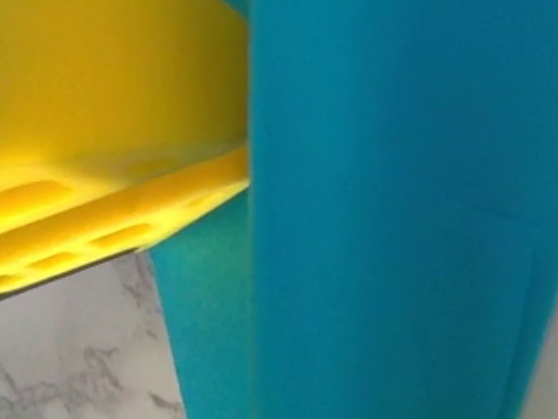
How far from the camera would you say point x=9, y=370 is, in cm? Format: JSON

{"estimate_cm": 18.2}

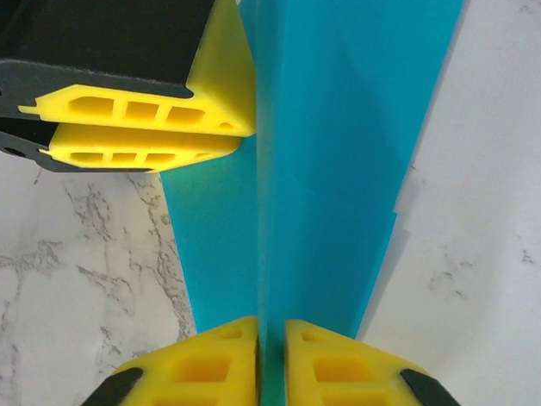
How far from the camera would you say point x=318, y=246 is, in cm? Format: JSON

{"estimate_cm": 9.9}

